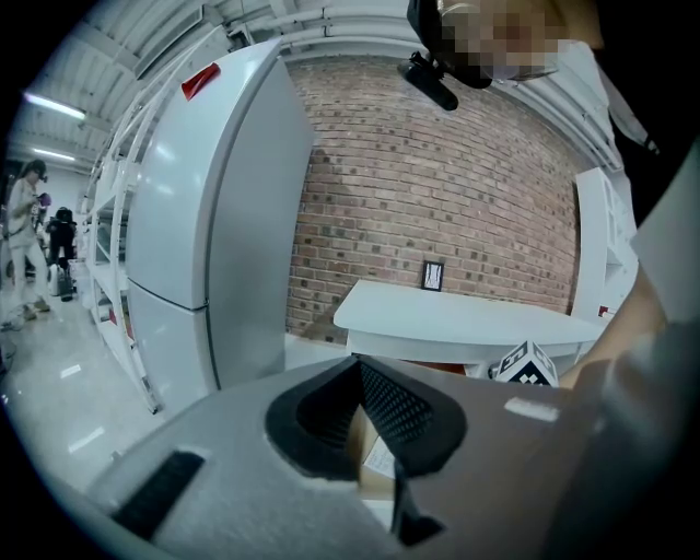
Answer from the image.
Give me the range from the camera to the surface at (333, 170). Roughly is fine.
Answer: 0.81 m.
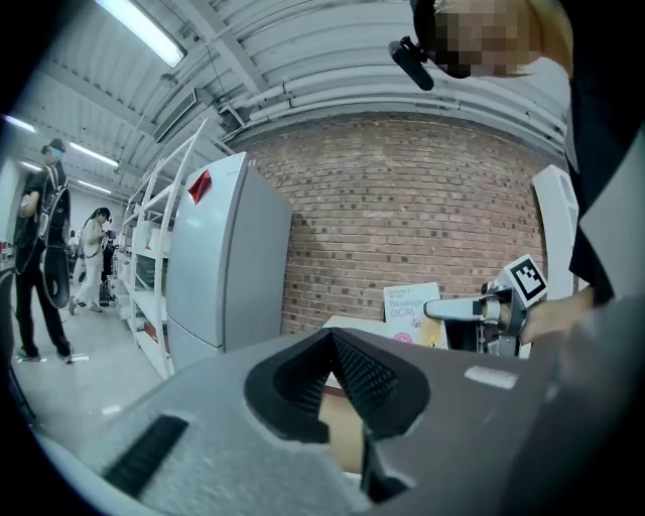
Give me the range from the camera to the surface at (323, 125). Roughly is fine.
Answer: 1.21 m.
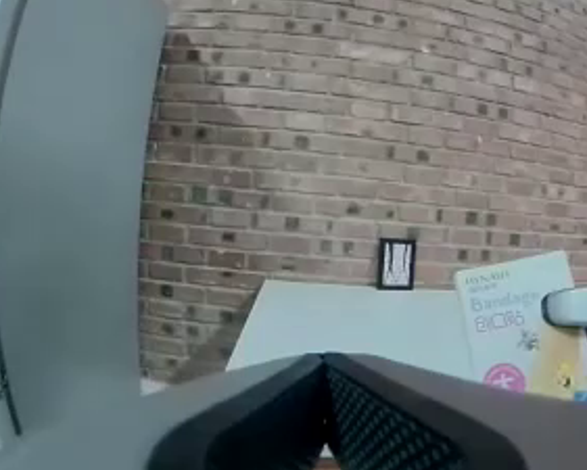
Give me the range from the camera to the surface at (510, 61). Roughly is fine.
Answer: 0.82 m.
